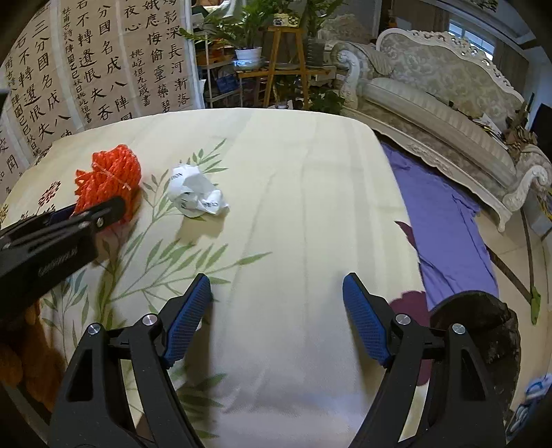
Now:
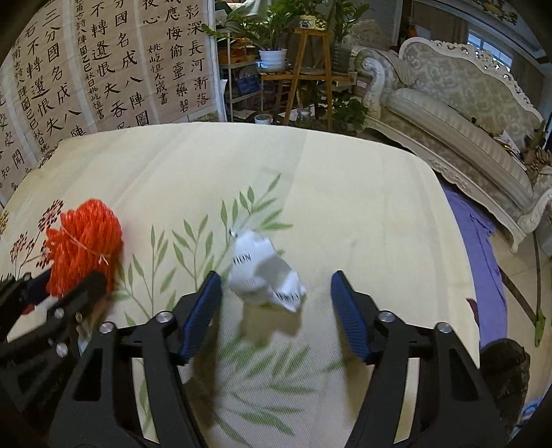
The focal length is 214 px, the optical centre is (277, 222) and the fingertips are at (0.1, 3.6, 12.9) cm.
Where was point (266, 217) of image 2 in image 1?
[208, 166]
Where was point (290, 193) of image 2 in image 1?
[230, 150]
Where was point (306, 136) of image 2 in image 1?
[253, 112]
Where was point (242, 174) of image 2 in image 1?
[196, 142]
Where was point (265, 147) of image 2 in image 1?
[218, 123]
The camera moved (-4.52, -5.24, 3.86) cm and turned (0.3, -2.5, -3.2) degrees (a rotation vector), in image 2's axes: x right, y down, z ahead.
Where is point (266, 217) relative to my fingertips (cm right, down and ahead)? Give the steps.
Match in image 1: (208, 166)
Lens distortion: too large to triangulate
Estimated depth ≈ 15.4 cm
Right of the camera = (x − centre x) × depth / focal length = (266 − 277) × 15.4 / 214 = -0.8 cm
Down from the camera = (y − centre y) × depth / focal length = (217 − 222) × 15.4 / 214 = -0.4 cm
From the fingertips = (right, down, depth) − fingertips = (-0.8, -0.4, 15.4) − (0.1, 3.6, 12.9) = (-0.9, -4.0, 2.5) cm
Between the fingers? no
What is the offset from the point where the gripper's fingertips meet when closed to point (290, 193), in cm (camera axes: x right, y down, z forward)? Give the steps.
Match in image 1: (230, 150)
Lens distortion: too large to triangulate
Estimated depth ≈ 16.9 cm
Right of the camera = (x − centre x) × depth / focal length = (290 − 277) × 16.9 / 214 = 1.0 cm
Down from the camera = (y − centre y) × depth / focal length = (193 − 222) × 16.9 / 214 = -2.3 cm
From the fingertips = (right, down, depth) − fingertips = (1.0, -2.3, 16.9) − (0.1, 3.6, 12.9) = (0.9, -5.9, 4.0) cm
Between the fingers? no
